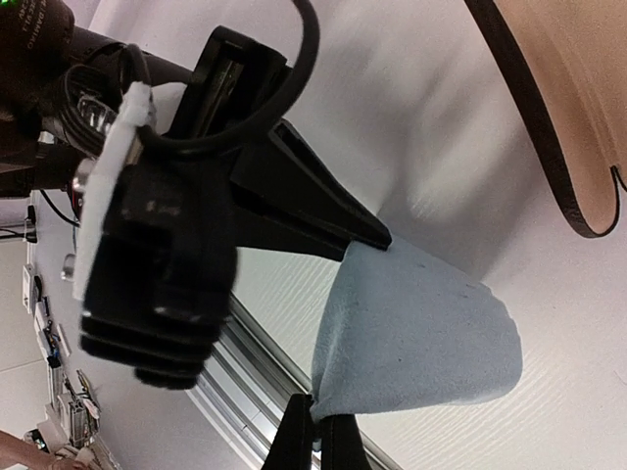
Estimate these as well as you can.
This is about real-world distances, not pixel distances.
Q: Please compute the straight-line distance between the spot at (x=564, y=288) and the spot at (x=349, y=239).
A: approx. 116 mm
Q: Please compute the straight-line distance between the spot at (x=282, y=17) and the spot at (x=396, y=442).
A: approx. 306 mm
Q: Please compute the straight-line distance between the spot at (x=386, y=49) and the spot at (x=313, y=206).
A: approx. 115 mm
